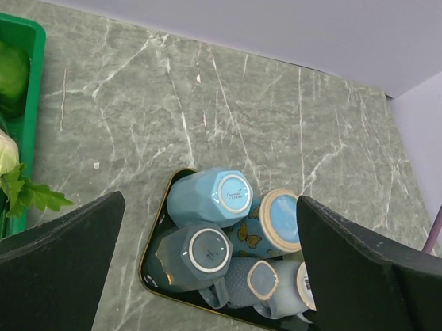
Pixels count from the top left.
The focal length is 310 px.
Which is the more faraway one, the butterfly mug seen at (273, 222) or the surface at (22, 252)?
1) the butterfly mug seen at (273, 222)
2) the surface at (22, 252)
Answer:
1
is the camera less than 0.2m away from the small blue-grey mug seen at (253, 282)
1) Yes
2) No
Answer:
2
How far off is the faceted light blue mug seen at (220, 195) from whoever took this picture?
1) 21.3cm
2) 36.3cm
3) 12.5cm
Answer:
2
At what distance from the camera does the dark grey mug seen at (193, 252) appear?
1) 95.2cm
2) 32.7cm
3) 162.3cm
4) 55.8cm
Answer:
2
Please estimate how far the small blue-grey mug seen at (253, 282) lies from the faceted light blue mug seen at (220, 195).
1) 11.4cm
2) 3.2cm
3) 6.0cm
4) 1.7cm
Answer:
1
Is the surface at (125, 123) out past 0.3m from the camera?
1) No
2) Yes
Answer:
2
